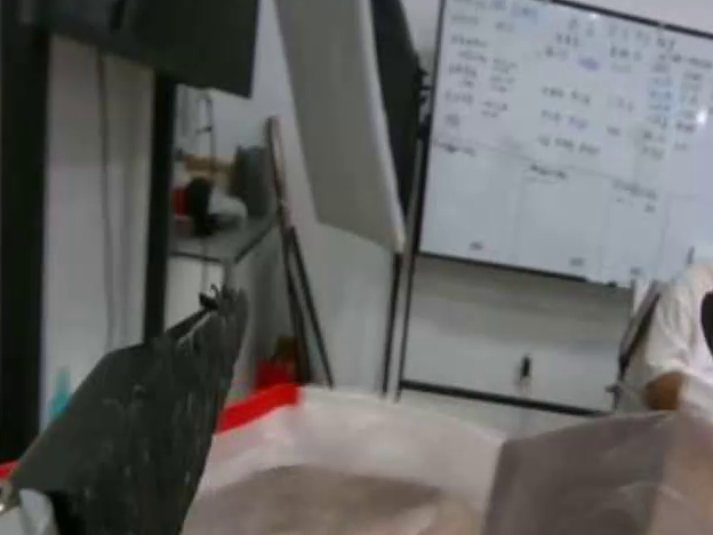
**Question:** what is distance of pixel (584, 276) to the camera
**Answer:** about 9.0 ft

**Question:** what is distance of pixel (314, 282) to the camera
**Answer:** about 9.8 ft

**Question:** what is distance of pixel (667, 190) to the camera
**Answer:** about 8.8 ft

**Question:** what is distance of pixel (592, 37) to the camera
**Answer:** about 8.4 ft

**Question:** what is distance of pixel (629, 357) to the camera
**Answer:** about 6.2 ft

